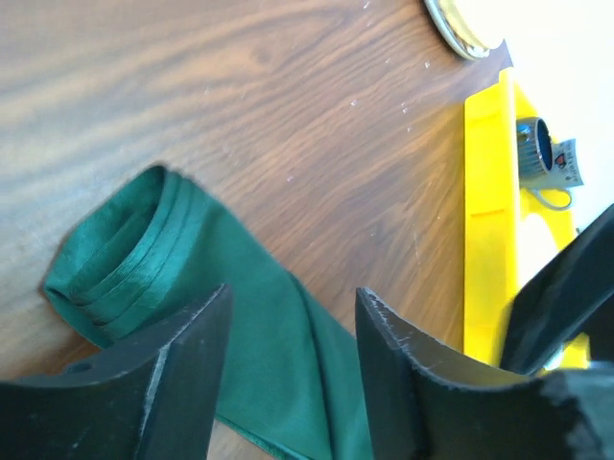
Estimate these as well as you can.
Question: Find the depth of the spot at pixel x=108, y=185. Reply in plain English.
Answer: In this image, the depth of the spot at pixel x=108, y=185 is roughly 18.0 cm.

Question: What is the distance between the camera and the spot at pixel x=267, y=157? Reply in plain English.
Answer: The camera is separated from the spot at pixel x=267, y=157 by 25.0 cm.

Question: How far back from the lens is the spot at pixel x=597, y=284? Reply in plain English.
Answer: Measured from the camera, the spot at pixel x=597, y=284 is 15.5 cm away.

Question: Camera-to-spot at pixel x=140, y=444 range? Reply in plain English.
Answer: In this image, the depth of the spot at pixel x=140, y=444 is roughly 6.9 cm.

Question: I need to know which of the spot at pixel x=582, y=109 and the spot at pixel x=39, y=79 is farther from the camera. Reply in plain English.
Answer: Out of the spot at pixel x=582, y=109 and the spot at pixel x=39, y=79, the one further from the camera is the spot at pixel x=582, y=109.

Question: What depth does the camera see the spot at pixel x=123, y=125 at? Reply in plain English.
Answer: From the viewpoint of this photo, the spot at pixel x=123, y=125 is 18.9 cm away.

Question: Based on this photo, what's the distance between the spot at pixel x=267, y=157 and the spot at pixel x=140, y=444? Reply in plain English.
Answer: From the spot at pixel x=267, y=157 to the spot at pixel x=140, y=444 it is 20.2 cm.

